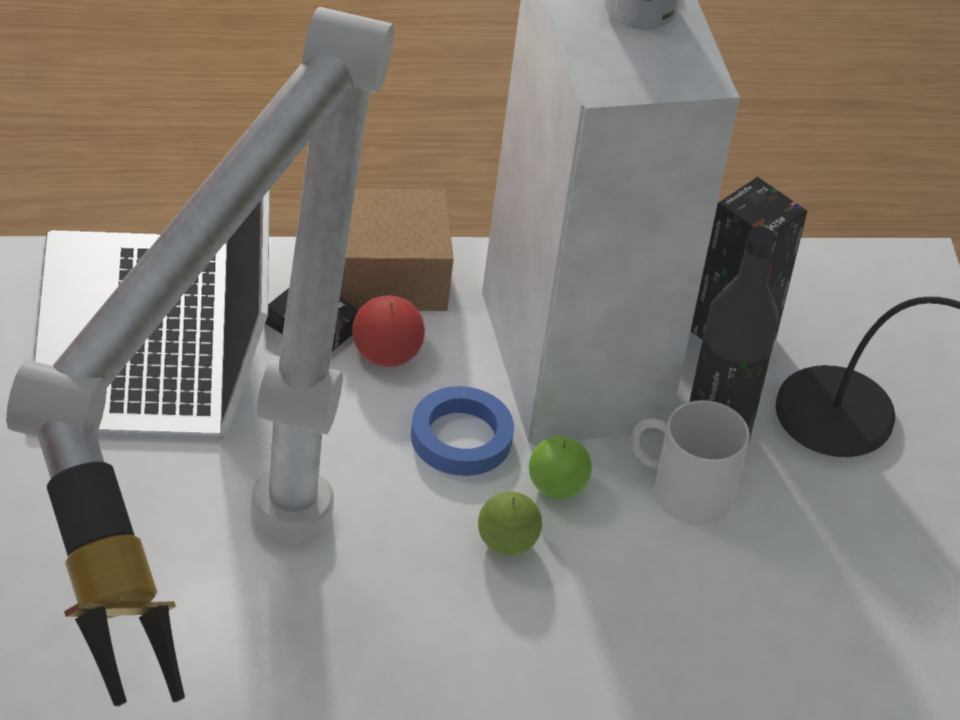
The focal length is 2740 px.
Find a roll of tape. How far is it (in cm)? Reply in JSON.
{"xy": [461, 456], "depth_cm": 299.0}
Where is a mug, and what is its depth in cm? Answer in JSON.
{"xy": [697, 460], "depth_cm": 291.5}
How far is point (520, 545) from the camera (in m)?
2.90
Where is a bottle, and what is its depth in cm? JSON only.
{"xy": [740, 334], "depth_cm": 292.6}
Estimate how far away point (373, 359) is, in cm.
307.5
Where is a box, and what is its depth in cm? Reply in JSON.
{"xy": [399, 248], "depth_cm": 312.4}
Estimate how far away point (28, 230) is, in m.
4.19
